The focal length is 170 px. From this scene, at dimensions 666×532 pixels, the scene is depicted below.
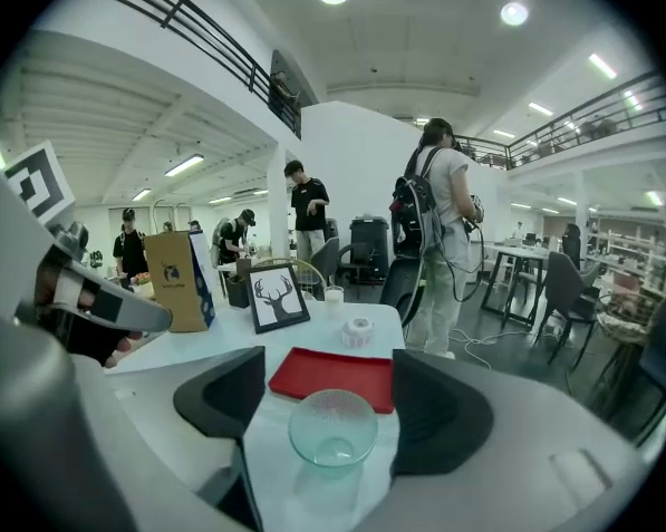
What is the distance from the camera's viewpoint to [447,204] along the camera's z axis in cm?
75.5

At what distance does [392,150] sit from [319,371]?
3408 mm

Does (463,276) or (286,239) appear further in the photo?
(286,239)

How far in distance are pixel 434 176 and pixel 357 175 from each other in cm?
235.9

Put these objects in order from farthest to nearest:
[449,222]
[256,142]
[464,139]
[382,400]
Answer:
1. [464,139]
2. [256,142]
3. [449,222]
4. [382,400]

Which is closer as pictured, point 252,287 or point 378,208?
point 252,287

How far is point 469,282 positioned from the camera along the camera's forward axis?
2.33 meters

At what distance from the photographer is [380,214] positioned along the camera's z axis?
110.78 inches

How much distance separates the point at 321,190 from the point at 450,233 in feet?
4.95

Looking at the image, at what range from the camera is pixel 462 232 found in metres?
0.75

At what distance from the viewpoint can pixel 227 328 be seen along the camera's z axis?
402 millimetres

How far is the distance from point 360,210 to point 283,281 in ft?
8.76

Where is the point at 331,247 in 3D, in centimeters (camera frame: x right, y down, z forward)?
(-1.0, -16.6, 146.6)

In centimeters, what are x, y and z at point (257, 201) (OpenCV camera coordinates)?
(-212.7, -183.1, 435.9)

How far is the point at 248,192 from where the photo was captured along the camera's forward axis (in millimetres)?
4349

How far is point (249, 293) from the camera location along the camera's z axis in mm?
434

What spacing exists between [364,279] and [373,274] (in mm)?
145

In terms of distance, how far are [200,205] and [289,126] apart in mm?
3997

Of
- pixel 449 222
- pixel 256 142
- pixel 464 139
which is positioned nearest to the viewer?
pixel 449 222

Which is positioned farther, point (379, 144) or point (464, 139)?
point (464, 139)

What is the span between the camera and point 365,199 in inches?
111.49

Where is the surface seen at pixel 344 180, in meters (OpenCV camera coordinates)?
(0.203, -1.556, 2.870)

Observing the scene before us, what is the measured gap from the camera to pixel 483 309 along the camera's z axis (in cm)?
155.1
